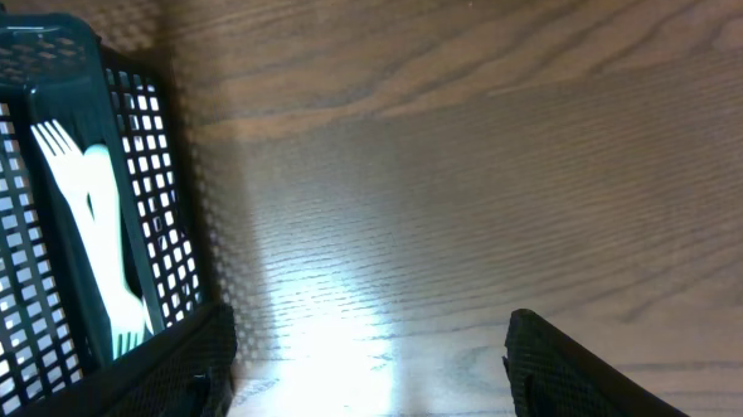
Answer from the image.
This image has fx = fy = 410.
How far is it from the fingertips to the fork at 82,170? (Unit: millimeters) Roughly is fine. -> 284
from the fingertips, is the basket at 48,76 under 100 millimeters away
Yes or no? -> No
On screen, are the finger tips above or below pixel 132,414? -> Above
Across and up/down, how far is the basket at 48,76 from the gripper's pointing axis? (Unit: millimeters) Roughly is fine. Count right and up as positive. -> -216, 27
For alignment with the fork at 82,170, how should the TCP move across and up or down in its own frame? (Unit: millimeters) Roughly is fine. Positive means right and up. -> -204, -37
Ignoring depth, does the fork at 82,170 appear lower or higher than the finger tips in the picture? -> Higher
